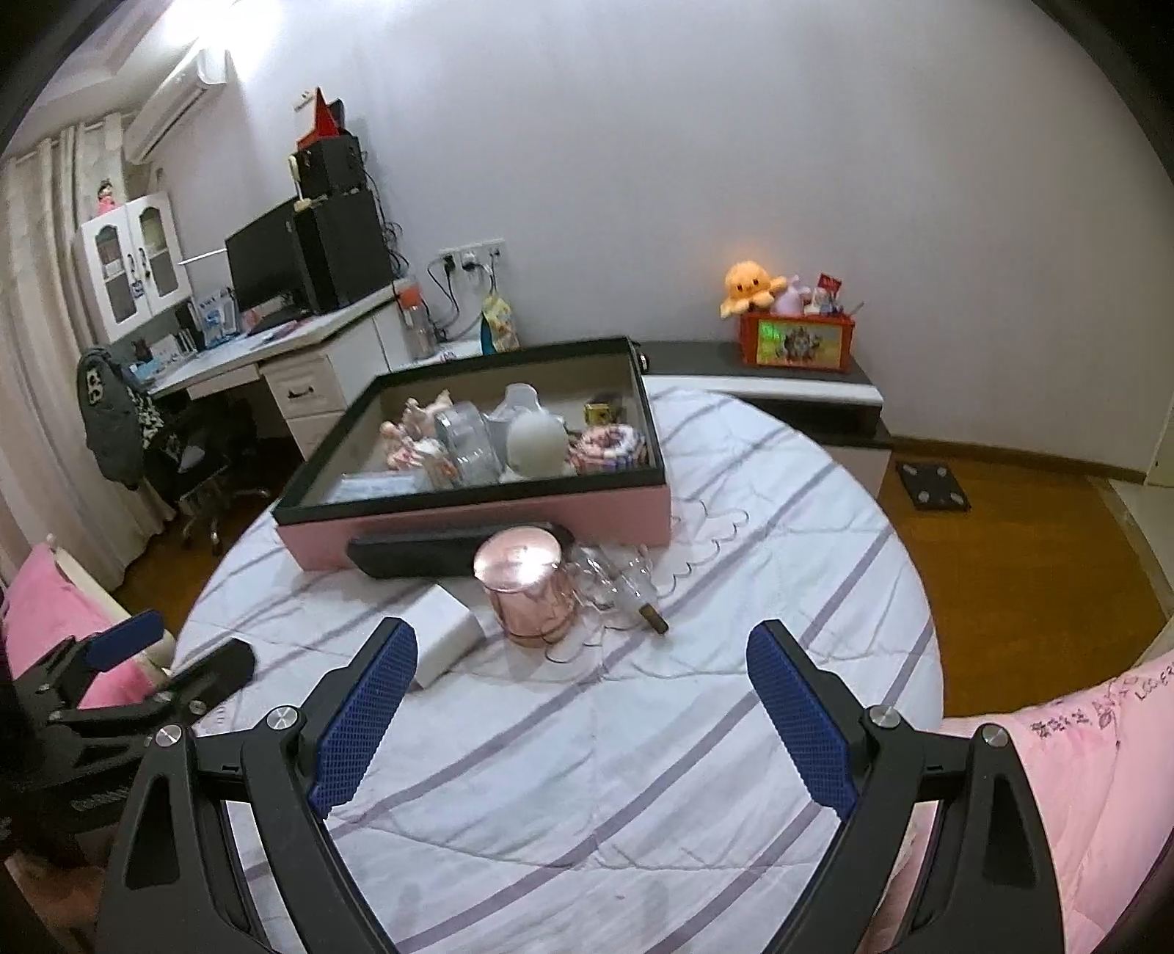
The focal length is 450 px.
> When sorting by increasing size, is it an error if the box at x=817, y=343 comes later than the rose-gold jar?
No
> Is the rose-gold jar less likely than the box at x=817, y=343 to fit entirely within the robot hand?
No
